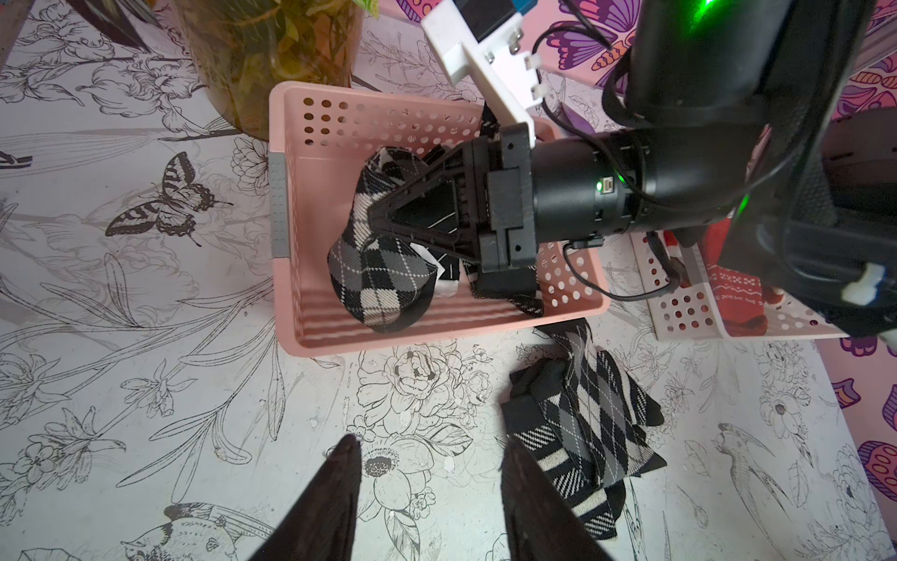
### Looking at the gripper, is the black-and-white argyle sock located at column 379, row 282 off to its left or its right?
Left.

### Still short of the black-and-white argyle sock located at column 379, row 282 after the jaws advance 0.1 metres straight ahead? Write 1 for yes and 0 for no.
1

